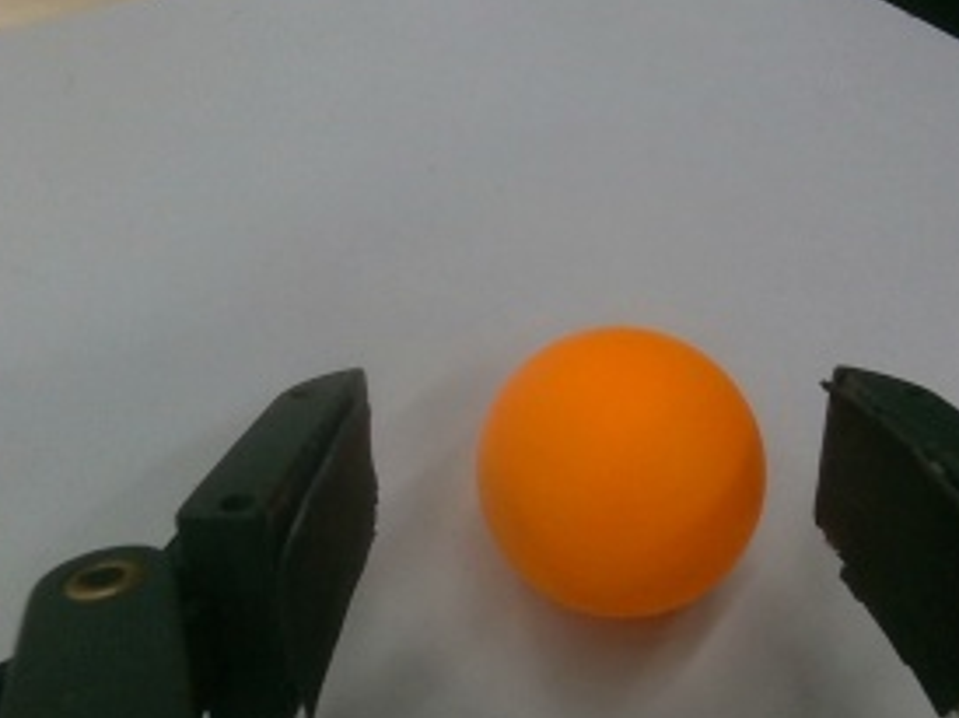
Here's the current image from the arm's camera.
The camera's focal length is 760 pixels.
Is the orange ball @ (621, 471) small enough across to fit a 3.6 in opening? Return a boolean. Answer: True
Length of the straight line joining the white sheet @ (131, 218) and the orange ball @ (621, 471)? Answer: 11.6 cm.
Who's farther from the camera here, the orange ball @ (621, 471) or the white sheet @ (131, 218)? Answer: The white sheet.
